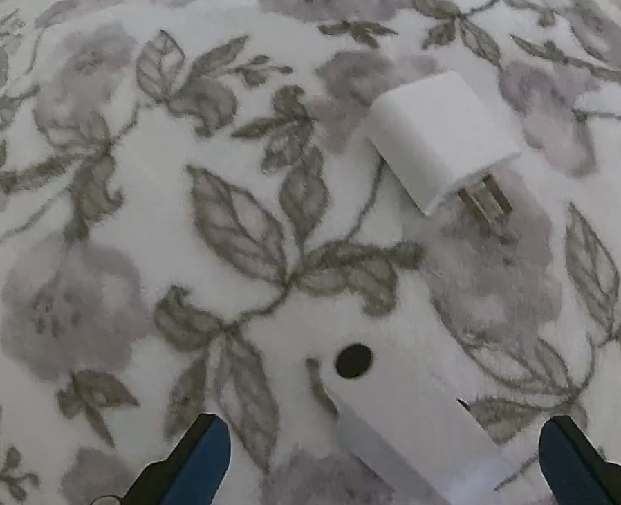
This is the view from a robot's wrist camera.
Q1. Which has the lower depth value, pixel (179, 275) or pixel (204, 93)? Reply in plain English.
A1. Should be pixel (179, 275).

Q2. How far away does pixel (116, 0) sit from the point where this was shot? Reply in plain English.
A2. 8 inches, roughly.

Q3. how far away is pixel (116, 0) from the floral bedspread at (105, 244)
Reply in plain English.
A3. 7 inches

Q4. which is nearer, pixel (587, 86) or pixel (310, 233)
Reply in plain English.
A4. Pixel (310, 233).

